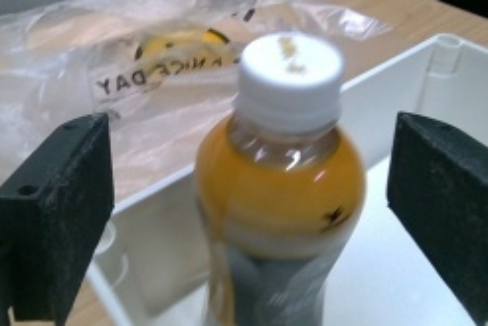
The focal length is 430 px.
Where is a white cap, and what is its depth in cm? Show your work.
Position in the image: (291, 62)
Edges: (240, 78), (338, 87)
Span in pixels = sqrt((338 - 240)**2 + (87 - 78)**2) = 98 px
Real span ~ 2.7 cm
Distance from the camera = focal length * real span / span in pixels = 430 * 2.7 / 98 = 11.8 cm
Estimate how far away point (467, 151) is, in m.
0.08
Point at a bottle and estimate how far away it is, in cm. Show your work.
Position in the image: (279, 174)
Edges: (198, 199), (363, 187)
Span in pixels = sqrt((363 - 198)**2 + (199 - 187)**2) = 165 px
Real span ~ 5.3 cm
Distance from the camera = focal length * real span / span in pixels = 430 * 5.3 / 165 = 13.8 cm
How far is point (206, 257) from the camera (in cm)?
23.9
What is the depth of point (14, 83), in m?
0.26
